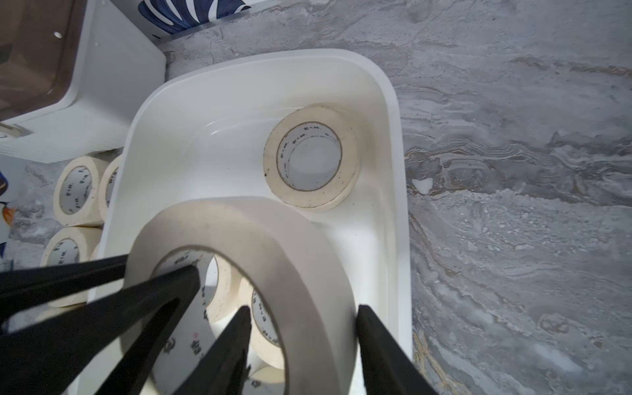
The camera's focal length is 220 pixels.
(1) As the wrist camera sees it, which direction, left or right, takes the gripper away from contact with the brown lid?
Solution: right
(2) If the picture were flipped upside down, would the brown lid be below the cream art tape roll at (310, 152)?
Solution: yes
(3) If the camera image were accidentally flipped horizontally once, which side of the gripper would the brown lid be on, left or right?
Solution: right
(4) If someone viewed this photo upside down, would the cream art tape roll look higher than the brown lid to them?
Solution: yes
